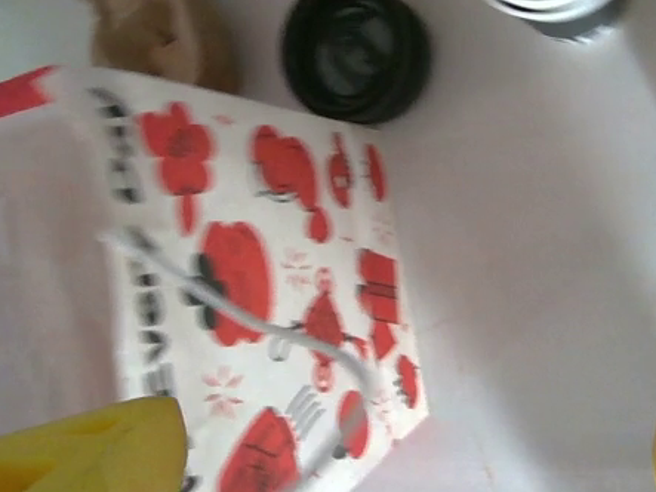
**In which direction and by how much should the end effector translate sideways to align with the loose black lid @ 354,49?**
left 1.7 in

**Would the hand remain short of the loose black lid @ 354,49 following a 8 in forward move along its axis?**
yes

